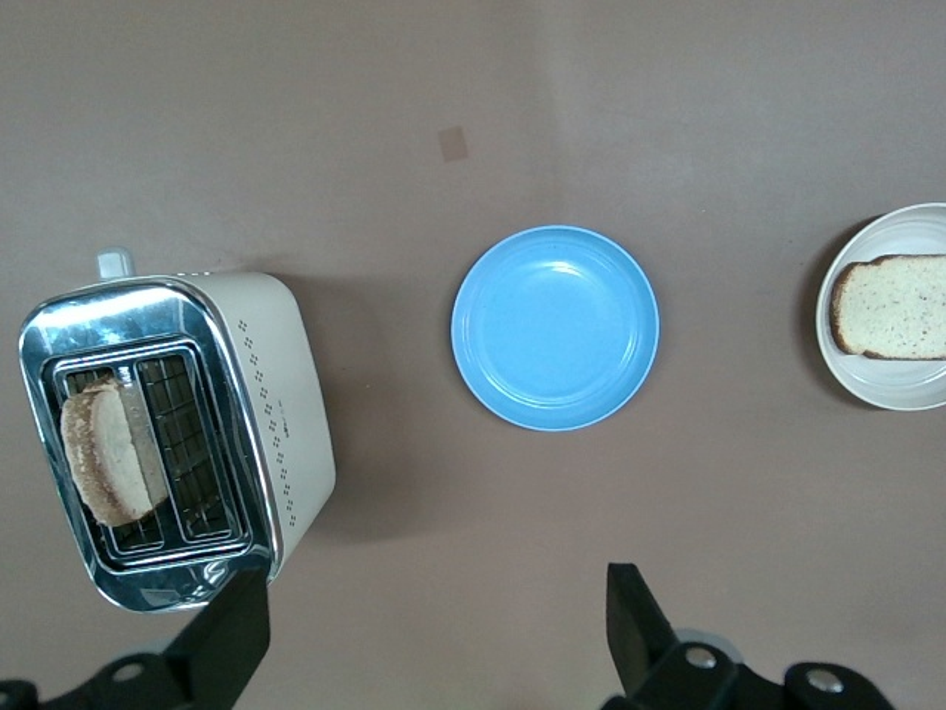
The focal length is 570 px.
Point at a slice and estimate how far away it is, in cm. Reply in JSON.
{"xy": [889, 299], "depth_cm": 54.9}
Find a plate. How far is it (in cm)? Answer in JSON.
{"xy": [556, 321], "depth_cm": 56.4}
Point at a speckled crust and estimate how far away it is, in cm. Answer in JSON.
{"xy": [852, 266], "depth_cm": 55.0}
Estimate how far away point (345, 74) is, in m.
0.535
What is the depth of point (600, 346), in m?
0.567
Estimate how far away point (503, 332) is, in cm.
56.5
